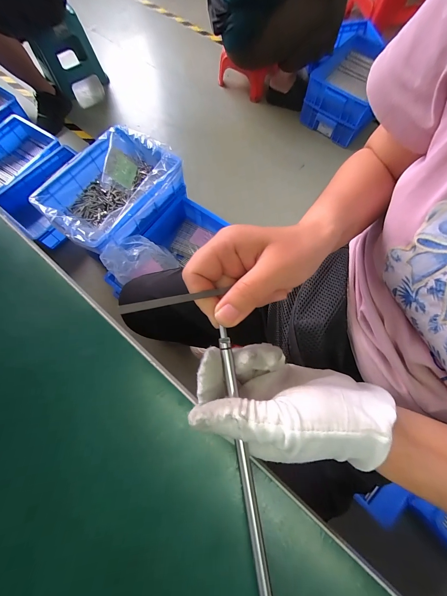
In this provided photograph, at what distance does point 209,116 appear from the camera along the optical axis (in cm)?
118.5

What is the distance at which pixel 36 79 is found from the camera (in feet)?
3.140

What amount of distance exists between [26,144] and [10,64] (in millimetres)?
262

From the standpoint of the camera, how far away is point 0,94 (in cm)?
103.6

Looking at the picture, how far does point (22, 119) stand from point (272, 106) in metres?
1.130

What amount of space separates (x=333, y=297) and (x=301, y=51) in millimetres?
1276

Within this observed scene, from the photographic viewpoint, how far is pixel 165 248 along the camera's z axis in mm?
838

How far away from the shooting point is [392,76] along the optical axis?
0.681 feet

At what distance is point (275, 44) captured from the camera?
0.993 meters

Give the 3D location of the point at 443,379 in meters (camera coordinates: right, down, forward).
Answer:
(0.198, 0.073, 0.219)

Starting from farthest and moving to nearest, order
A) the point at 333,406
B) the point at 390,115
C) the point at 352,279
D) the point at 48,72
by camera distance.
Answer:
the point at 48,72
the point at 352,279
the point at 390,115
the point at 333,406

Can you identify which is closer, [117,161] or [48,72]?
[117,161]

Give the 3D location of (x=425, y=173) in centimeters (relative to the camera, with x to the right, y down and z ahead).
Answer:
(14.9, -9.2, 17.9)

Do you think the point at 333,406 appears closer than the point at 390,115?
Yes

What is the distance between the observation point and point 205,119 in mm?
1173

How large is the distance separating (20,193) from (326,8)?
1.339 m

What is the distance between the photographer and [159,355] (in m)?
0.618

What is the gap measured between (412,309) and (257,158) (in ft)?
4.673

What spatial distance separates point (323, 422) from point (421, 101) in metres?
0.253

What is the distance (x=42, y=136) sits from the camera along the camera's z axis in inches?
39.50

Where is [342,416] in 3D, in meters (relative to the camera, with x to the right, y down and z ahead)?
(0.068, 0.068, 0.140)

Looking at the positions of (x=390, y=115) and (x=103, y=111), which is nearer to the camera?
(x=390, y=115)

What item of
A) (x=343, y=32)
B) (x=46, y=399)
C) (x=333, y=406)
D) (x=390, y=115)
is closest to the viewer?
(x=333, y=406)
